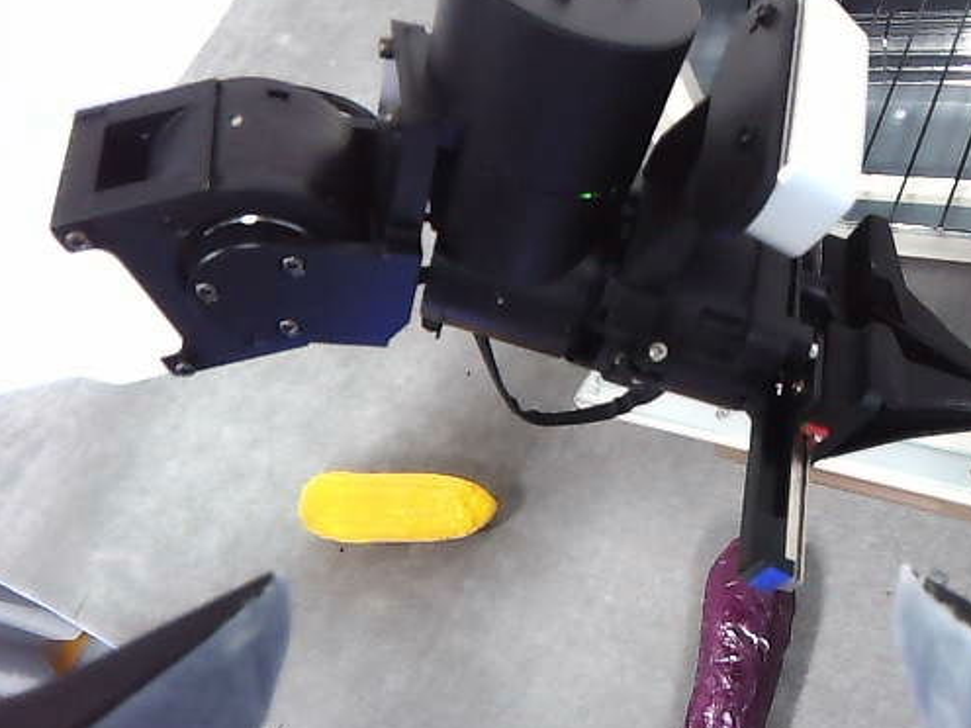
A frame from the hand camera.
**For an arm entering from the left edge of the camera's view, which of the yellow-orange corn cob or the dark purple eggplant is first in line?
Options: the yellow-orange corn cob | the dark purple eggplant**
the yellow-orange corn cob

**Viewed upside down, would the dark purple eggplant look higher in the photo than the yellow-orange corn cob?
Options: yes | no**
yes

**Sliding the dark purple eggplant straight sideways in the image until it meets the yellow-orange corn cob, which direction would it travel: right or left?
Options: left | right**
left

